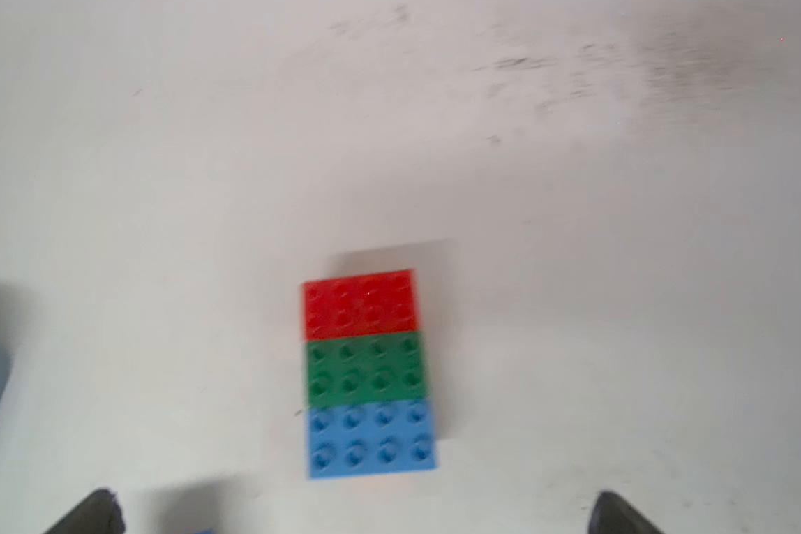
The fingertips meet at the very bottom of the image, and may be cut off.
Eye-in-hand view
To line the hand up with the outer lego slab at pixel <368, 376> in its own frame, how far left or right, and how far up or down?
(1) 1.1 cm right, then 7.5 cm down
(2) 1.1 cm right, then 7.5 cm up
(1)
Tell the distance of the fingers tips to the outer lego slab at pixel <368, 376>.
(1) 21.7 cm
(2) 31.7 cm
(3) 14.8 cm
(3)
